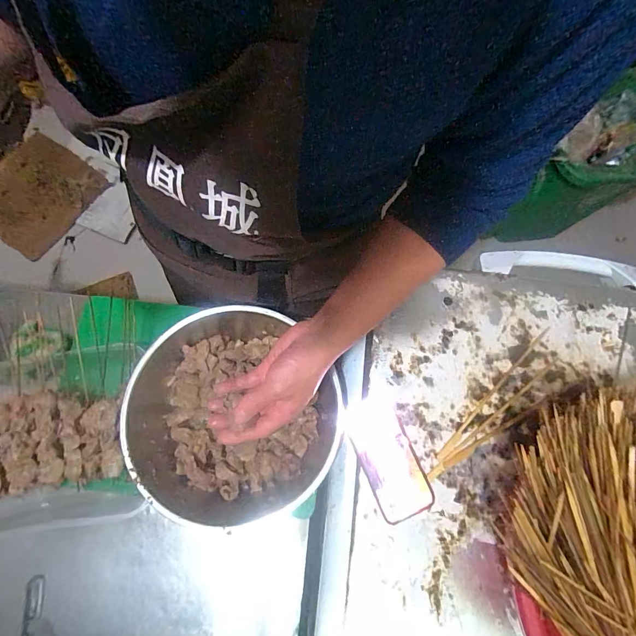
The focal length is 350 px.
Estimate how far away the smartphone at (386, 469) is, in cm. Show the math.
Edge pixels: (360, 402), (413, 516)
Real size across the view ≈ 18.8 cm
Size in the image = √((413 − 360)² + (516 − 402)²) = 126 px
Depth = focal length × real size ÷ size in the image = 350 × 18.8 ÷ 126 = 52.2 cm
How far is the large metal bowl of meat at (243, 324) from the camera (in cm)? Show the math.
Edge pixels: (233, 305), (233, 530)
Real size across the view ≈ 34.8 cm
Size in the image = 530 − 305 = 225 px
Depth = focal length × real size ÷ size in the image = 350 × 34.8 ÷ 225 = 54.1 cm
